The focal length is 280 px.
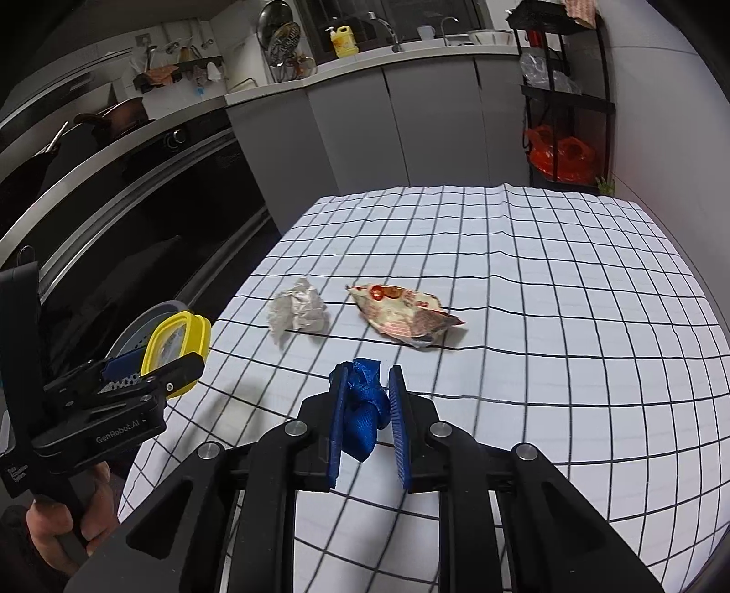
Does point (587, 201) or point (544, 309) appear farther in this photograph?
point (587, 201)

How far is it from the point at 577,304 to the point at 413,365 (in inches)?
7.25

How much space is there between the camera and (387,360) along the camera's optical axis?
246 mm

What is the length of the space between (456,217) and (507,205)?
9.1 centimetres

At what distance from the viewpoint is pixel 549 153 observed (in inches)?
23.49

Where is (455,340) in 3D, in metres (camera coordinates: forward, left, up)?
(0.239, -0.079, -0.026)

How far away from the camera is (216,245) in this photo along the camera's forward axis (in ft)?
2.20

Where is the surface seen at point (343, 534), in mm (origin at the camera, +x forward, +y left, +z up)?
(147, 16, -153)

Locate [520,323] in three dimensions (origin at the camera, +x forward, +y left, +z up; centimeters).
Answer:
(23.4, -14.3, -1.1)

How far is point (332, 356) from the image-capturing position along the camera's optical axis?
26.5cm

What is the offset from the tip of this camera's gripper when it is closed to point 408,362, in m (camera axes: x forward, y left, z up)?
(0.110, -0.035, -0.008)

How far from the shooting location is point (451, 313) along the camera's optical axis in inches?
10.34

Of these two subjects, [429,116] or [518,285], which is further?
[429,116]

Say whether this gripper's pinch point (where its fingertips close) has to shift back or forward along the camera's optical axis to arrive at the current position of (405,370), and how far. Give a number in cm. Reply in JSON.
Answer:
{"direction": "forward", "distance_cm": 10.5}

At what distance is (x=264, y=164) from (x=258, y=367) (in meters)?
0.79

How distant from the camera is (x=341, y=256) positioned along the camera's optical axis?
0.39m

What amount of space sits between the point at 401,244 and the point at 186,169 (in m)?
0.59

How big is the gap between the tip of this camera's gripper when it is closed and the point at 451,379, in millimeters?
110

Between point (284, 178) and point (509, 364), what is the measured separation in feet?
3.16

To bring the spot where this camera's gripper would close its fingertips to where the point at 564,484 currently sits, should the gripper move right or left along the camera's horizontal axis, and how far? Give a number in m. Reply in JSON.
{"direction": "right", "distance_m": 0.050}

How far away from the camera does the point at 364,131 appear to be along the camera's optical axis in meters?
1.01

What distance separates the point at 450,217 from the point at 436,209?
0.122ft

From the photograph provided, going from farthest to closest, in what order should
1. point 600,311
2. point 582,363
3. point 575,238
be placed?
point 575,238 > point 600,311 > point 582,363

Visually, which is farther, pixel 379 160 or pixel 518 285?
pixel 379 160

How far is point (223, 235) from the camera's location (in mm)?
693

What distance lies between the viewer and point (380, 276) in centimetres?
33.3

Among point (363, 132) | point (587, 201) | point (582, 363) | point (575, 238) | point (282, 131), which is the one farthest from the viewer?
point (363, 132)
